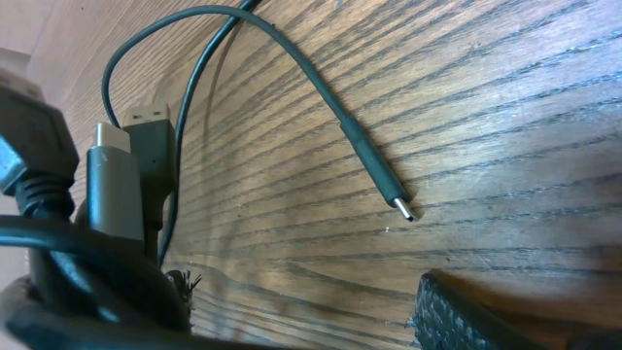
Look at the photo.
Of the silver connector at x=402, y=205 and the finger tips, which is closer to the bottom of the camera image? The finger tips are closer to the bottom edge than the silver connector at x=402, y=205.
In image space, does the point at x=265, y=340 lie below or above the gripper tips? In the picture, the point at x=265, y=340 is below the gripper tips.
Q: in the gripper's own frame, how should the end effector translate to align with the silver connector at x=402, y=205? 0.031 m to the right and 0.019 m up, roughly.
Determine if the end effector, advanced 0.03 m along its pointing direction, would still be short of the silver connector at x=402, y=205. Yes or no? No.
